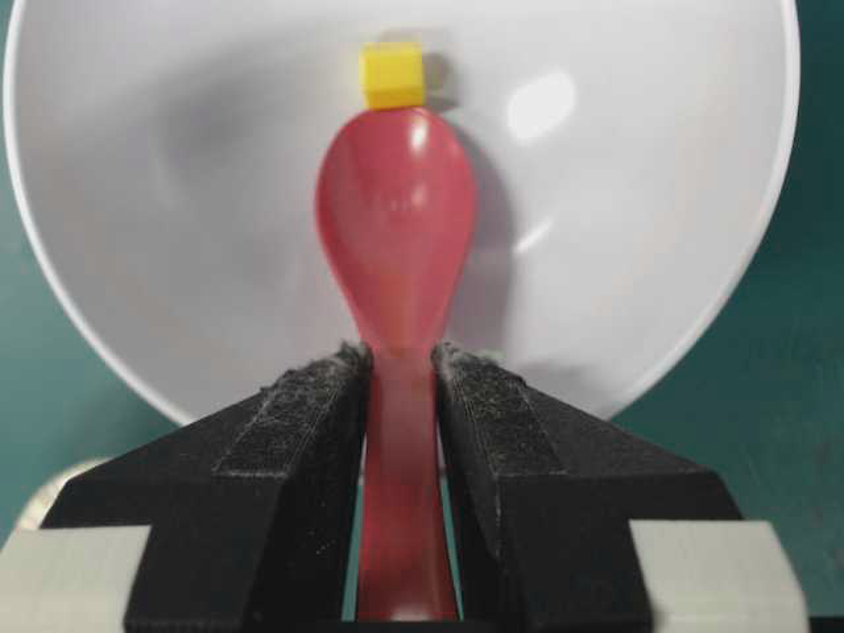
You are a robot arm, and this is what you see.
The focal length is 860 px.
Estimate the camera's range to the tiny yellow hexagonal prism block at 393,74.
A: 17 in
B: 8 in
B
